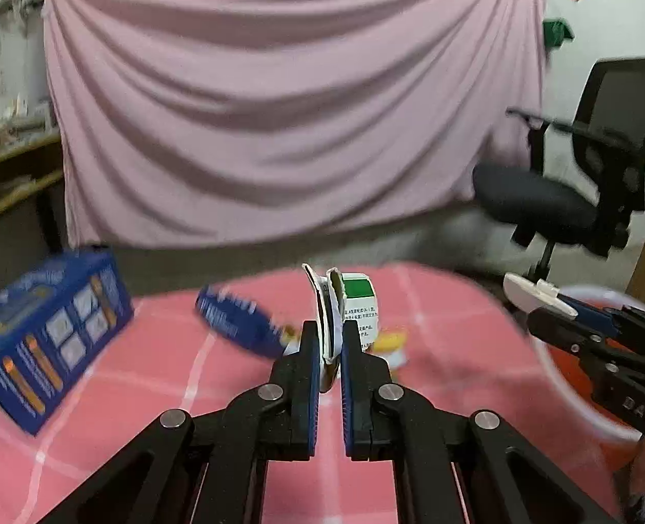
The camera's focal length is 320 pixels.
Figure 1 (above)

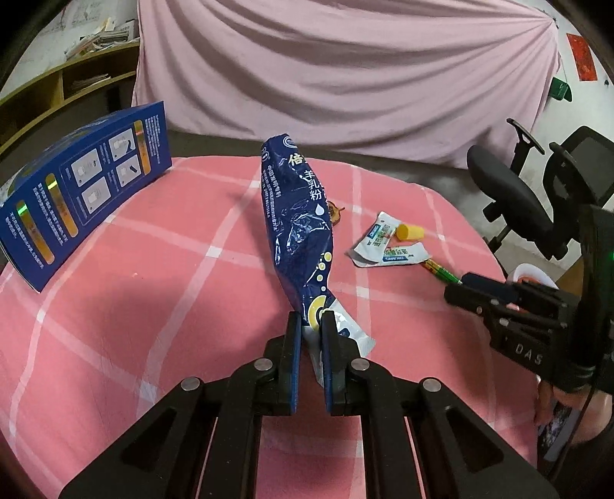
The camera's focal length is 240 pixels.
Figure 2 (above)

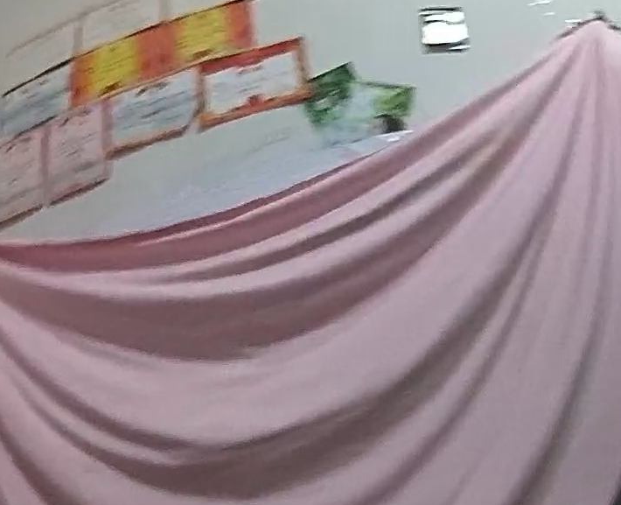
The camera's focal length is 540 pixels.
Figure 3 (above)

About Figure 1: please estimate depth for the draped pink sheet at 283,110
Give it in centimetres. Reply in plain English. The camera is 87.9 centimetres from the draped pink sheet at 283,110.
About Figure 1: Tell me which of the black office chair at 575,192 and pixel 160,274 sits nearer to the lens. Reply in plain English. The black office chair at 575,192 is nearer.
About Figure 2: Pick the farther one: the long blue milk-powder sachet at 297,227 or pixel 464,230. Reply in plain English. I think pixel 464,230.
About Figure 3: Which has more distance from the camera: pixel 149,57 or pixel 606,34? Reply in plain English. The more distant is pixel 149,57.
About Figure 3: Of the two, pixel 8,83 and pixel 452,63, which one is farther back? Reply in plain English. Pixel 8,83 sits farther back.
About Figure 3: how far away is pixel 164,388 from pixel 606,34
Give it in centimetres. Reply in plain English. Roughly 132.7 centimetres in a straight line.
